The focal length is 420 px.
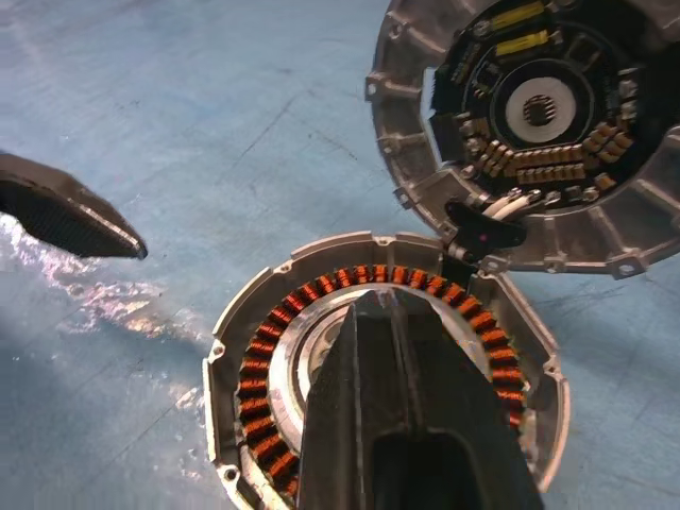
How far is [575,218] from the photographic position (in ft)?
0.356

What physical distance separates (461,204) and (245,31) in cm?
32.3

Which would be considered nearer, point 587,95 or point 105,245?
point 587,95

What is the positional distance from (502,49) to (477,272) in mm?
64

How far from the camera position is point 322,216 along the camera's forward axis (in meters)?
0.203

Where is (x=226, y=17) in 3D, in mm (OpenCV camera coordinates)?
(-102, -225, 391)

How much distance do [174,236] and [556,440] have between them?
0.176 m

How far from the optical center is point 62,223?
0.137 meters

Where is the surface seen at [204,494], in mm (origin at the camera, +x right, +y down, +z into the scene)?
(-41, 74, 130)

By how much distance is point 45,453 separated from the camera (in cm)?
14.1

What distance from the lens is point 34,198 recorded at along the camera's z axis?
0.133 meters

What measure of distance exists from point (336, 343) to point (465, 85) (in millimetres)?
78

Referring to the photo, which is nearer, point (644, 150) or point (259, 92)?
point (644, 150)

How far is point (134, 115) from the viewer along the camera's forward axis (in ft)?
0.941

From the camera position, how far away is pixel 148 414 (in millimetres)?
147

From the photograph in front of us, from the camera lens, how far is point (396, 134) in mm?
126

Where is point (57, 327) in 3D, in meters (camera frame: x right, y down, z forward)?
(-0.117, 0.030, 0.174)

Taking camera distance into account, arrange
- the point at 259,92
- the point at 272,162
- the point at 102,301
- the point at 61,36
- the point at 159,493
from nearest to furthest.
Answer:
the point at 159,493 → the point at 102,301 → the point at 272,162 → the point at 259,92 → the point at 61,36

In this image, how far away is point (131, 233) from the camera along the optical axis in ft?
0.440

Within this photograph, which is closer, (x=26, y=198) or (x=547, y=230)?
(x=547, y=230)

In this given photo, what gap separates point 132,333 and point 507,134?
155 millimetres

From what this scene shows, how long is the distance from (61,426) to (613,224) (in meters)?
0.185

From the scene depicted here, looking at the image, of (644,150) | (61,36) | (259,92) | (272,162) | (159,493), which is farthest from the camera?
(61,36)
